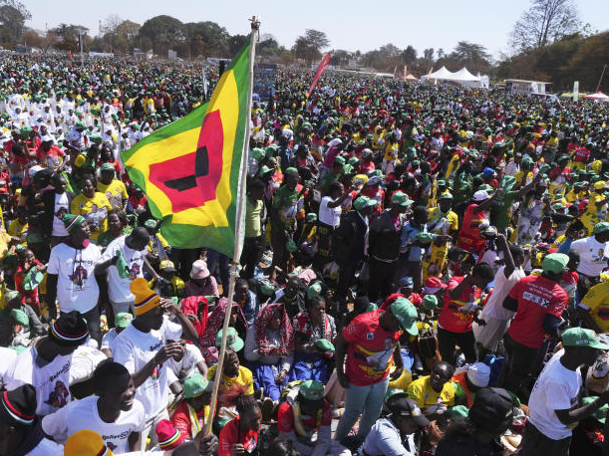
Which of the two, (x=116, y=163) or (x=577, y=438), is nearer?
(x=577, y=438)

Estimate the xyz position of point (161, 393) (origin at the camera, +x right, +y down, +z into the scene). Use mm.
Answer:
(-1020, 1186, 3354)

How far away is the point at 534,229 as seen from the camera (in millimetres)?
10262

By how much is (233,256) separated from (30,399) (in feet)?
4.25

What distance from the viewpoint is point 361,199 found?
6.92 metres

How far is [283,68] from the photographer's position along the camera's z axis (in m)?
69.5

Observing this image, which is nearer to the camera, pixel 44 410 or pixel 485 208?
pixel 44 410

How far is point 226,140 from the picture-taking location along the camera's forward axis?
9.52 ft

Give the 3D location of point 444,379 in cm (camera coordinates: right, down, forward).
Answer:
(122, 135, 448)

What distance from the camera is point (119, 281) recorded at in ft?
15.5

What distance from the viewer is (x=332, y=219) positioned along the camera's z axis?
7674 millimetres

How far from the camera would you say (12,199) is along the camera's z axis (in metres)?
8.18

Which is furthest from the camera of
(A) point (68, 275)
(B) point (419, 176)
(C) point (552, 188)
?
(C) point (552, 188)

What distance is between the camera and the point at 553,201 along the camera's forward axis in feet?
36.6

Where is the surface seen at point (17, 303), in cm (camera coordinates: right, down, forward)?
(-301, 78, 477)

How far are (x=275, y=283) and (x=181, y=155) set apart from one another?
4.32 metres

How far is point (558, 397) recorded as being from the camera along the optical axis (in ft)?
12.4

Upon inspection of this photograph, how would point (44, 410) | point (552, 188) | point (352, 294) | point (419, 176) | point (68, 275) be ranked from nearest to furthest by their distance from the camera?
point (44, 410)
point (68, 275)
point (352, 294)
point (419, 176)
point (552, 188)

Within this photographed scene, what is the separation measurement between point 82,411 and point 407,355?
3973 millimetres

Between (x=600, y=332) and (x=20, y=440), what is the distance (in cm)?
584

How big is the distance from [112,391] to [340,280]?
4.97 meters

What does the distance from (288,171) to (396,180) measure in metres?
3.37
